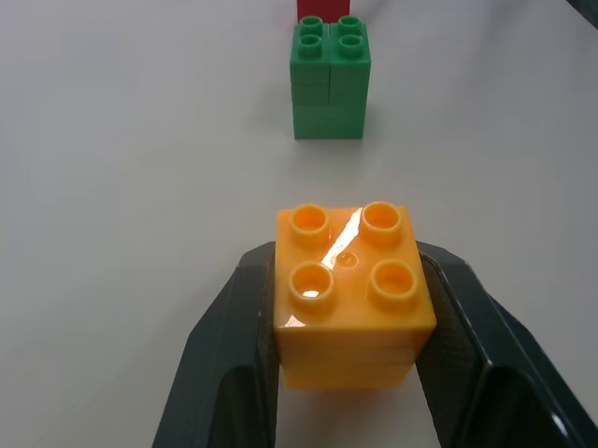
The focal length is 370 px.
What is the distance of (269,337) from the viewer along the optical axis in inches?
2.67

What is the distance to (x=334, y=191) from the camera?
0.15 metres

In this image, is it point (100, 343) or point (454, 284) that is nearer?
point (454, 284)

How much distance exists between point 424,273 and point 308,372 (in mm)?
35

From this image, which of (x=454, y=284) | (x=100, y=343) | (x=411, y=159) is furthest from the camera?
(x=411, y=159)

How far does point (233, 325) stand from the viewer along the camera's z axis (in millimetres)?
63

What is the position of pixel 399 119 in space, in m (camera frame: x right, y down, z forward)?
(0.047, -0.050, 0.174)

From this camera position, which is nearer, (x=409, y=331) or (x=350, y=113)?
(x=409, y=331)

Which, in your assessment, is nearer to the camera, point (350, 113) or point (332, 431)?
point (332, 431)

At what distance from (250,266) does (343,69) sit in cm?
10.0

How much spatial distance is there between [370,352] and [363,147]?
0.11 meters

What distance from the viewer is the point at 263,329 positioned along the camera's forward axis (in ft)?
0.21

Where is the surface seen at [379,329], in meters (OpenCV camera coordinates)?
(0.015, 0.020, 0.070)

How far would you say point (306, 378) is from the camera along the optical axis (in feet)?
0.29

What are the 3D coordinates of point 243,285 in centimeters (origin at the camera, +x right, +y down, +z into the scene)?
(-1.1, 1.2, 7.2)

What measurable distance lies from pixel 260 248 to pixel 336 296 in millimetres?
25

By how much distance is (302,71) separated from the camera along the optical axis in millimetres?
145

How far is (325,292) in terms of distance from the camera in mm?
69

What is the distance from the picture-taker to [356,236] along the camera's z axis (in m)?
0.08

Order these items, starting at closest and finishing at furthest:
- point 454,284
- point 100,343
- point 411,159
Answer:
point 454,284, point 100,343, point 411,159

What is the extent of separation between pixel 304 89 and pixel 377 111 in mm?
45

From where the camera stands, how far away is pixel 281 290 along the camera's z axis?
0.08 metres

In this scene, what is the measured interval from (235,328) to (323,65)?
0.378ft
